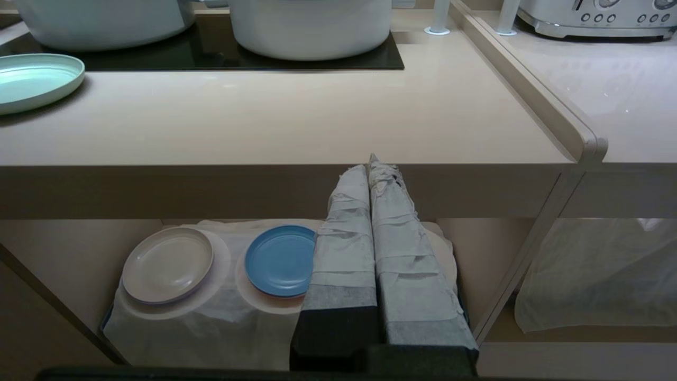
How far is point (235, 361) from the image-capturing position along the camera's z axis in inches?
27.63

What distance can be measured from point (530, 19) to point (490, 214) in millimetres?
533

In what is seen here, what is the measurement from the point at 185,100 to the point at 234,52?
19.0 cm

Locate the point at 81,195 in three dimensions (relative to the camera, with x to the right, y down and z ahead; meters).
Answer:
(-0.321, 0.001, 0.416)

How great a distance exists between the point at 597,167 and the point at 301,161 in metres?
0.347

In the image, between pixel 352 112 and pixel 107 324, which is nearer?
pixel 352 112

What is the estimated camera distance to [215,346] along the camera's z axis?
0.693 meters

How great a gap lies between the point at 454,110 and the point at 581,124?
5.95 inches

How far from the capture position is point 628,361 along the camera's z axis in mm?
777

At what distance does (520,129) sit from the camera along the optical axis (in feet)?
1.442

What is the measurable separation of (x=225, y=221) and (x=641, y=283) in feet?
3.174

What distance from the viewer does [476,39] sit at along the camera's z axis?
2.212ft

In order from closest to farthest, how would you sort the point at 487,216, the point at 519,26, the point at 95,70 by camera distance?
the point at 487,216
the point at 95,70
the point at 519,26

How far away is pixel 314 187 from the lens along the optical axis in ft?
1.334

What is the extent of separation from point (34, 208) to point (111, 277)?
0.374m

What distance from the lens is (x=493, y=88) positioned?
526 mm

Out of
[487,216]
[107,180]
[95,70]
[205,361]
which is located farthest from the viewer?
[205,361]

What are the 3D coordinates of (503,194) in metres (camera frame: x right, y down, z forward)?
(0.204, 0.001, 0.424)

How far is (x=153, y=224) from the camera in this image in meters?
0.866

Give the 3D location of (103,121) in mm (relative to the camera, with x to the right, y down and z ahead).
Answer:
(-324, -100, 462)

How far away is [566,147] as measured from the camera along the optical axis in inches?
15.96

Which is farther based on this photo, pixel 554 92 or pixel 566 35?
pixel 566 35

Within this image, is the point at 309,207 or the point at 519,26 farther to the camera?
the point at 519,26
